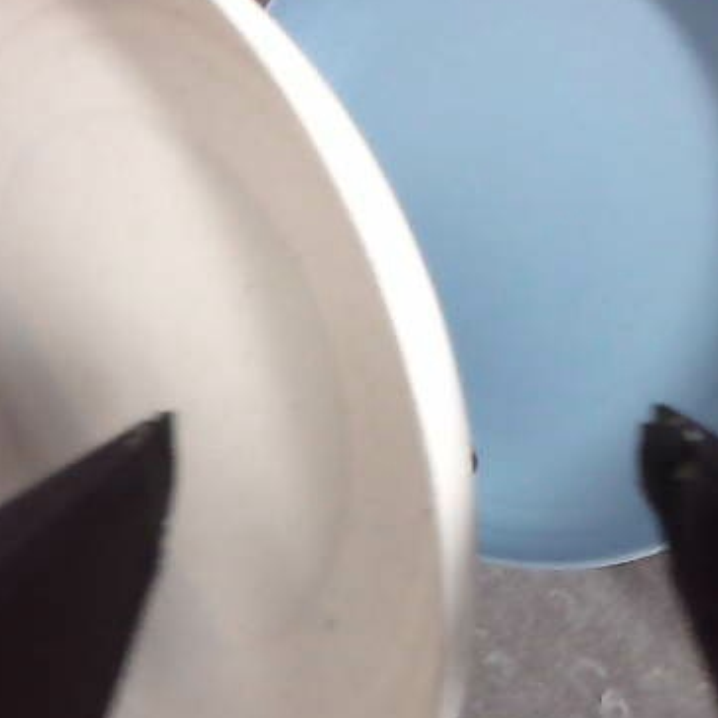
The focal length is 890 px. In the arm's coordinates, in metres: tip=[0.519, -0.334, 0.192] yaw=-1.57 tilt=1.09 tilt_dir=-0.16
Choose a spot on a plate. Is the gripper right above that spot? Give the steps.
Plate: pixel (95, 208)
Where the gripper would land: (401, 454)
Error right in the picture ≈ -0.059 m
Error up in the picture ≈ 0.069 m
Picture right, in the arm's axes = (cos(yaw), sin(yaw)) = (cos(-1.57), sin(-1.57)) = (0.001, -1.000)
Picture up, in the arm's axes = (-sin(yaw), cos(yaw)) = (1.000, 0.001)
Move = error right × picture right + error up × picture up = -0.059 × (0.001, -1.000) + 0.069 × (1.000, 0.001) = (0.069, 0.059) m
Goal = tip + move = (0.519, -0.334) + (0.069, 0.059) = (0.588, -0.275) m
Length of the move = √(0.069² + 0.059²) = 0.091 m
Lined up (within 0.02 m)? 0.091 ≥ 0.02, so no
